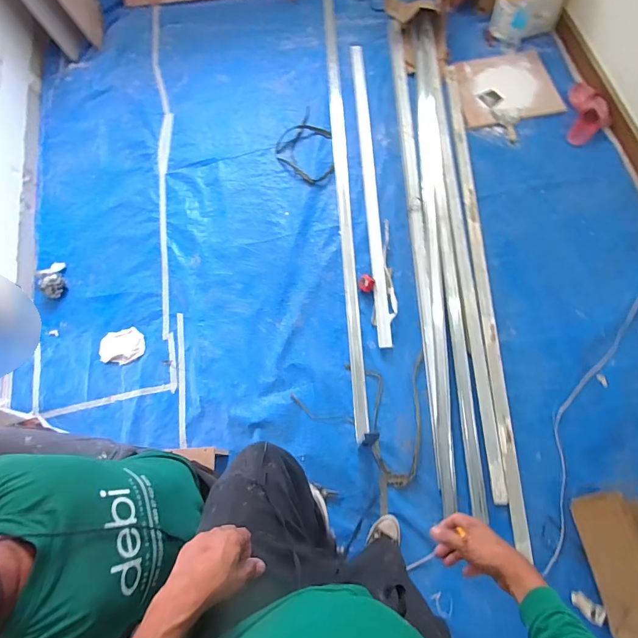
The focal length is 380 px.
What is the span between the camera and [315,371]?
1.451 m

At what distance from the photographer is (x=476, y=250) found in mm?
1587

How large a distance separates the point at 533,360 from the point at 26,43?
257.6 centimetres

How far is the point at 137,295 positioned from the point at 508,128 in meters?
1.848

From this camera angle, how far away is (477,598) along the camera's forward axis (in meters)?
1.126

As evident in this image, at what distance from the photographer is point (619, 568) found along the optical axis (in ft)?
3.651

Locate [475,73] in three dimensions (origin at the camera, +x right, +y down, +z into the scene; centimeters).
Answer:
(78.5, -123.0, 191.5)

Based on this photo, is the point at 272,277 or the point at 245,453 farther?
the point at 272,277

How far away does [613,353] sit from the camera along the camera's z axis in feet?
4.632

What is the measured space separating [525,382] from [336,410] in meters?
0.718

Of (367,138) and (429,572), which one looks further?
(367,138)

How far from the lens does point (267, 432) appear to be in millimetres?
1403

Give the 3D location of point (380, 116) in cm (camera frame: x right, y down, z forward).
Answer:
(30.6, -99.8, 189.9)

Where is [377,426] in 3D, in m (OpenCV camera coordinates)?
(0.218, 0.396, 1.379)

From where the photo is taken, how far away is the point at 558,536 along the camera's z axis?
1.207 meters

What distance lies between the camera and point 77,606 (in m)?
0.601

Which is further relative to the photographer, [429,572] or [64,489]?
[429,572]

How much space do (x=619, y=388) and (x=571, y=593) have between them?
72.9 centimetres

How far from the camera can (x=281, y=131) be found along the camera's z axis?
72.43 inches

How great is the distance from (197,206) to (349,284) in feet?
2.511

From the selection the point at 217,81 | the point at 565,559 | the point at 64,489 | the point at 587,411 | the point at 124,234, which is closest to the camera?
the point at 64,489

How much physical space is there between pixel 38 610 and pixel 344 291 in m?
1.246

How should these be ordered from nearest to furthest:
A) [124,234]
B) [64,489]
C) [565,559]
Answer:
[64,489] < [565,559] < [124,234]
